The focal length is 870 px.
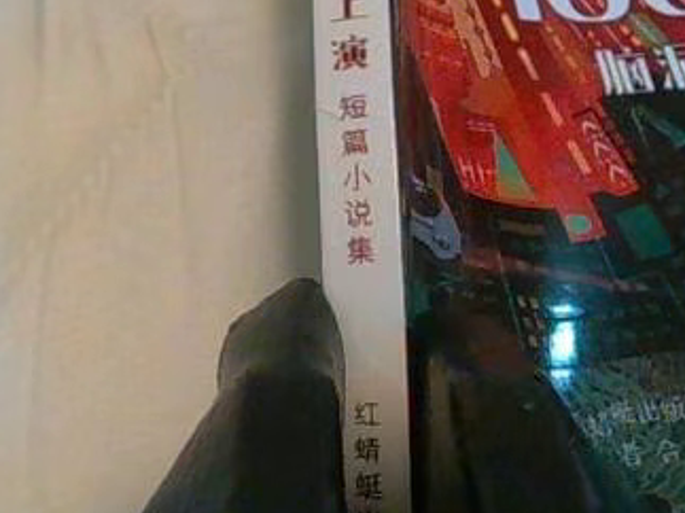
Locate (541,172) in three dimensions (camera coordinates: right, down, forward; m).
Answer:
(0.029, -0.012, 0.130)

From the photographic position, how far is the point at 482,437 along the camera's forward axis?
0.226 feet

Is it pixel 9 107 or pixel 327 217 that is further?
pixel 9 107

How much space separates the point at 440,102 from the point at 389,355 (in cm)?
5.8

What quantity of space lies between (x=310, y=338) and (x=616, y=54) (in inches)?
3.44

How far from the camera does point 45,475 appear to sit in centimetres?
12.0

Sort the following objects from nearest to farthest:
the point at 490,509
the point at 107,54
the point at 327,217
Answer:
the point at 490,509 < the point at 327,217 < the point at 107,54

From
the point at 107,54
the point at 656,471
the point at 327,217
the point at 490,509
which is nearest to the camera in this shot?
the point at 490,509

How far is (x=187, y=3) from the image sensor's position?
6.12 inches

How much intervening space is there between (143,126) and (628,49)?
0.08m

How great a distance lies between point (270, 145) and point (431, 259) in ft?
0.12

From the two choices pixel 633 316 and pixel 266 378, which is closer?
pixel 266 378

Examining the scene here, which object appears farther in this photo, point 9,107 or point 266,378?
point 9,107

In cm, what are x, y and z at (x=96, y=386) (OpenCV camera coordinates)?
(-3.6, 1.9, 12.6)

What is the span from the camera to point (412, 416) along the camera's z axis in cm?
8.4

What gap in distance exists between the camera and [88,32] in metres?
0.15

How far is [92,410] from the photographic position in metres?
0.12

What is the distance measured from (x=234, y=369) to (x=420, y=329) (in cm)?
2.0

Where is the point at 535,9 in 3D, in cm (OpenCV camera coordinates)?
(3.1, -4.0, 14.1)

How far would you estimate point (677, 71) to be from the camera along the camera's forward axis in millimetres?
142

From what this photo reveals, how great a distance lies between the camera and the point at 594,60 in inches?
5.50

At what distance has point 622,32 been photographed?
0.14m

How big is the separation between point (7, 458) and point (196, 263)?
0.04 meters
